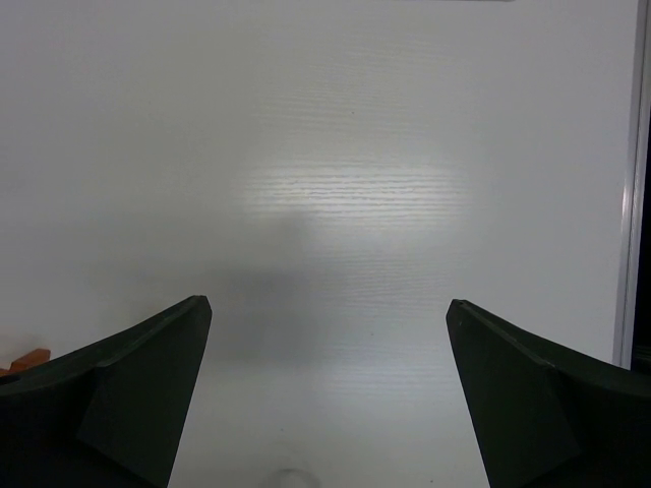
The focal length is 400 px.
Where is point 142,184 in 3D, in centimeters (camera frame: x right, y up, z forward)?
(-14.2, 4.8, 29.7)

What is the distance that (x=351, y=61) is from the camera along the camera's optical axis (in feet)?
1.001

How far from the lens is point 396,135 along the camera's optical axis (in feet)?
1.027

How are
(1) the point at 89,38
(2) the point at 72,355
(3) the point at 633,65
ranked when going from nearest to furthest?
(2) the point at 72,355
(1) the point at 89,38
(3) the point at 633,65

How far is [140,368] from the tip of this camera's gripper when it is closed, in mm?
69

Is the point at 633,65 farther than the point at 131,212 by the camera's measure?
Yes

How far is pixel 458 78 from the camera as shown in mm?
314

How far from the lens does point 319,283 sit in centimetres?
31.6

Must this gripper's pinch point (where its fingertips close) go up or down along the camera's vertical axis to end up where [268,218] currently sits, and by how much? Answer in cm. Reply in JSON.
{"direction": "up", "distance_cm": 4.5}

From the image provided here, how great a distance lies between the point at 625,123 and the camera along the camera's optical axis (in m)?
0.331

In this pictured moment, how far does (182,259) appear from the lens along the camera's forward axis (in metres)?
0.304

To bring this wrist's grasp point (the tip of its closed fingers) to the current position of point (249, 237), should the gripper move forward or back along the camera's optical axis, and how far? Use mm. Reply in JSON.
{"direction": "forward", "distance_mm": 159}

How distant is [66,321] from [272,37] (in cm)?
26.5

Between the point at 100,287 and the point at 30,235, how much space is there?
62mm

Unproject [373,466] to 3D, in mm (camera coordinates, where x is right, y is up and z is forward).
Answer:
(34, -183, 334)

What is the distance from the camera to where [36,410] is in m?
0.063

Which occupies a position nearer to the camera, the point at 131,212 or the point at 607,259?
the point at 131,212

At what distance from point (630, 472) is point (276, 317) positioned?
0.887 feet

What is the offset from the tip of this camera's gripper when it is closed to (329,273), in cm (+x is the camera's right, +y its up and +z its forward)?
(0.0, 0.2, 16.8)

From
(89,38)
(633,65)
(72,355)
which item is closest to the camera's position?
(72,355)

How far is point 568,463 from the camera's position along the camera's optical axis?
0.073 meters

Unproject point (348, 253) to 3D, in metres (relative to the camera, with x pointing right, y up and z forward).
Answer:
(0.012, -0.004, 0.317)

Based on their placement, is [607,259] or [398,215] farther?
[607,259]

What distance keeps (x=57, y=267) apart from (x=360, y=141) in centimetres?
24.8

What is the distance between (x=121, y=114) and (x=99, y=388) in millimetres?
271

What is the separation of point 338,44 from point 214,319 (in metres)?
0.232

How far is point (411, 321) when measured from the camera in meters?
0.327
